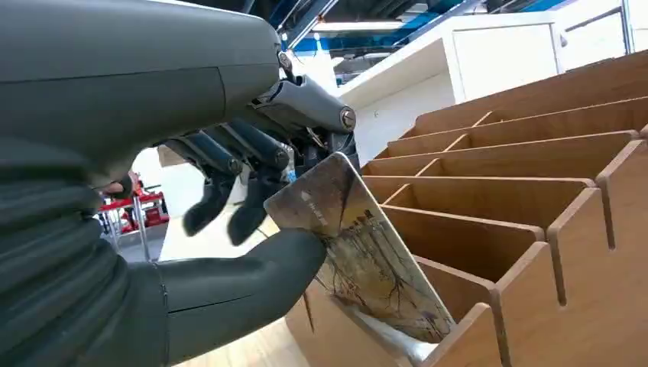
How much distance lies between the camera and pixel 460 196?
148 millimetres

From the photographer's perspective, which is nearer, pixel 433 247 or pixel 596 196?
pixel 596 196

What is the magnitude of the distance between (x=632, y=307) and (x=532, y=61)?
419 millimetres

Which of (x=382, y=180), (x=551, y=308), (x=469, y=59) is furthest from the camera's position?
(x=469, y=59)

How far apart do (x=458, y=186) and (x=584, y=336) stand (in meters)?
0.071

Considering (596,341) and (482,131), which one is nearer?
(596,341)

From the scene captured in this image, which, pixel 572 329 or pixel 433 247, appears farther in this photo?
pixel 433 247

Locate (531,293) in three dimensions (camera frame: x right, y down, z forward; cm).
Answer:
(5.4, 2.9, 8.6)

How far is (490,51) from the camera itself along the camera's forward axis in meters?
0.396

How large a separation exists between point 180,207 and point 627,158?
162.1cm

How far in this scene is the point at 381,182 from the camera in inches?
8.45

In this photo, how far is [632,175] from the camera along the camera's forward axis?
0.317 feet

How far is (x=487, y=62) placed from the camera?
0.393 meters

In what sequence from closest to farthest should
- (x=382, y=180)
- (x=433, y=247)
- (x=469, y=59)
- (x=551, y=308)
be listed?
(x=551, y=308), (x=433, y=247), (x=382, y=180), (x=469, y=59)

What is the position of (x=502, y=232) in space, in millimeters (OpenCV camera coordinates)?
(54, 15, 102)

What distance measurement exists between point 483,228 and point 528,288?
0.085 feet

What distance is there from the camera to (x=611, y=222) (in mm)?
95

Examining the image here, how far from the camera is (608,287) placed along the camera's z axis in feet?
0.314

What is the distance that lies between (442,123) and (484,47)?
212mm

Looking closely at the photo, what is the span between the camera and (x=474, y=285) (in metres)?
0.089

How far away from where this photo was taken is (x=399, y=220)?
0.504ft

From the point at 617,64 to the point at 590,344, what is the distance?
120 millimetres

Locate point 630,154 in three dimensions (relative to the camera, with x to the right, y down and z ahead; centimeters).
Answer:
(9.0, -0.9, 9.6)
